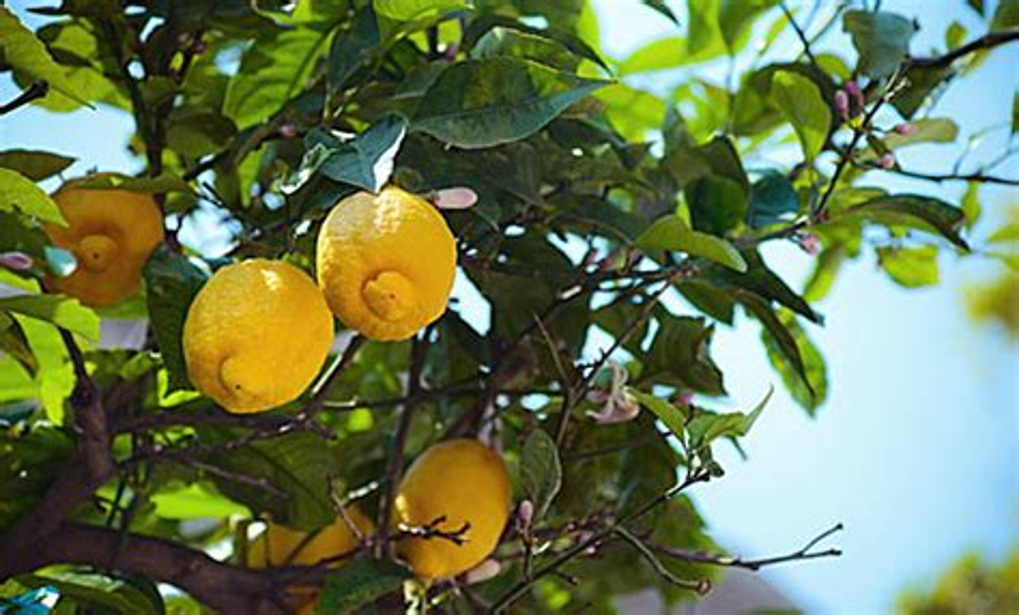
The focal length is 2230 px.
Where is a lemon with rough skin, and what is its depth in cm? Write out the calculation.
Location: (256, 336)
Opposite edges: (213, 398), (299, 269)
Size in the image = sqrt((299 - 213)**2 + (398 - 269)**2) = 155 px
True size ~ 7.4 cm
Depth = focal length * true size / size in the image = 2230 * 7.4 / 155 = 106.5 cm
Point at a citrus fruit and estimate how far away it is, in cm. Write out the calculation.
Location: (385, 263)
Opposite edges: (375, 194), (398, 338)
Size in the image = sqrt((398 - 375)**2 + (338 - 194)**2) = 146 px
True size ~ 6.9 cm
Depth = focal length * true size / size in the image = 2230 * 6.9 / 146 = 105.4 cm
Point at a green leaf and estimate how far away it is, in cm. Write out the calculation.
Location: (497, 102)
Opposite edges: (415, 117), (607, 82)
Size in the image = sqrt((607 - 415)**2 + (117 - 82)**2) = 195 px
True size ~ 9.8 cm
Depth = focal length * true size / size in the image = 2230 * 9.8 / 195 = 112.1 cm
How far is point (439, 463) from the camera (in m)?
1.277
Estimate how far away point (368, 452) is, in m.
1.499
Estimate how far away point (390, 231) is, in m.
1.040
